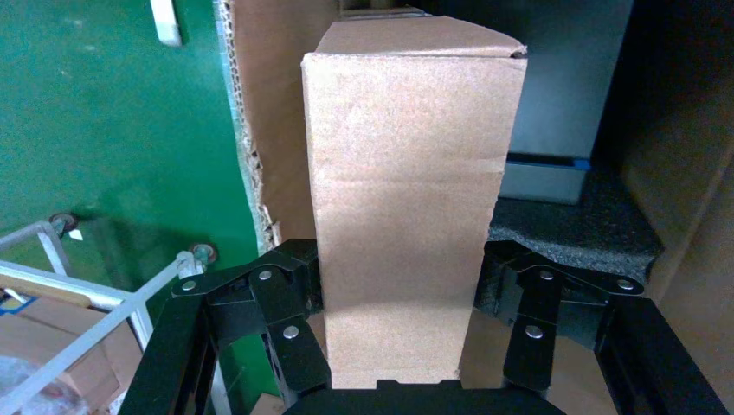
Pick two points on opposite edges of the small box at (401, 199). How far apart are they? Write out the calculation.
Real span ≈ 5.8 cm
Edge pixels: (312, 206), (498, 193)
Span in pixels = √((498 - 312)² + (206 - 193)²) = 186 px
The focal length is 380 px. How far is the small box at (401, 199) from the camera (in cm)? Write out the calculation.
Distance = focal length · real span / span in pixels = 380 · 5.8 / 186 = 11.8 cm
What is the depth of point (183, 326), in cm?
9.9
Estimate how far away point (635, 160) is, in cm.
37.7
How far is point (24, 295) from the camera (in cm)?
97.2
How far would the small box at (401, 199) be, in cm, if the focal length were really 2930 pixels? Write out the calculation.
Distance = focal length · real span / span in pixels = 2930 · 5.8 / 186 = 91.4 cm
